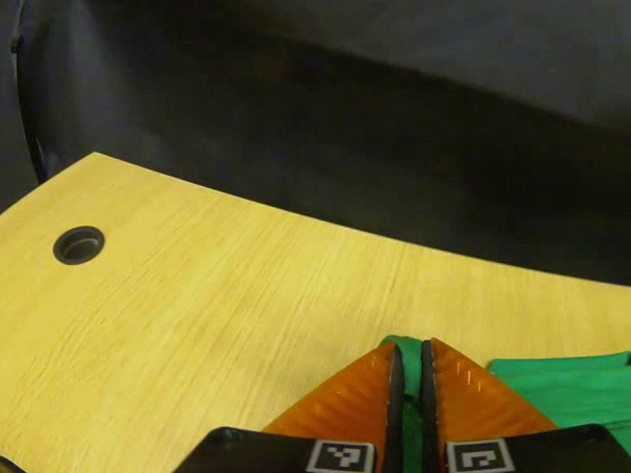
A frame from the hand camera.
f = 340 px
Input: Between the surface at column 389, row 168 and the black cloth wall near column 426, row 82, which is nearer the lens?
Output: The black cloth wall near column 426, row 82.
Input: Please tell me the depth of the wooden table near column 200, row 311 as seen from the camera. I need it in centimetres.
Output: 25.8 centimetres.
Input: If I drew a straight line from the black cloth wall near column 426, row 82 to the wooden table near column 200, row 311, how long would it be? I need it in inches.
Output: 10.3 inches.
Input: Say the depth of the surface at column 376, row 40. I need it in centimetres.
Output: 18.8 centimetres.
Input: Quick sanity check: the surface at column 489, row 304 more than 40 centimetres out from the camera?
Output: No.
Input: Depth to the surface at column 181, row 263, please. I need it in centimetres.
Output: 29.1 centimetres.
